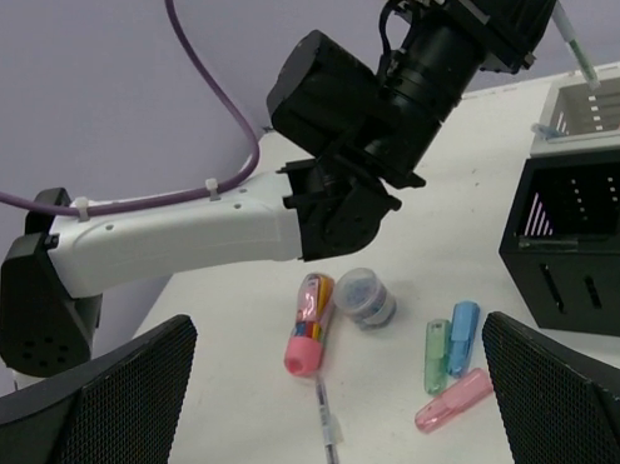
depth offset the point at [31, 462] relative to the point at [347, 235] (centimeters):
-30.7
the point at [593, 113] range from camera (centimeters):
47.8
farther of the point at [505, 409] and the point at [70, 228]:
point at [70, 228]
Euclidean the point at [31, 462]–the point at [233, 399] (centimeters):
60.3
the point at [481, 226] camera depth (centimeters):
59.3
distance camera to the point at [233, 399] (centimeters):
64.6
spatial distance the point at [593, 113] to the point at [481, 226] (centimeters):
17.7
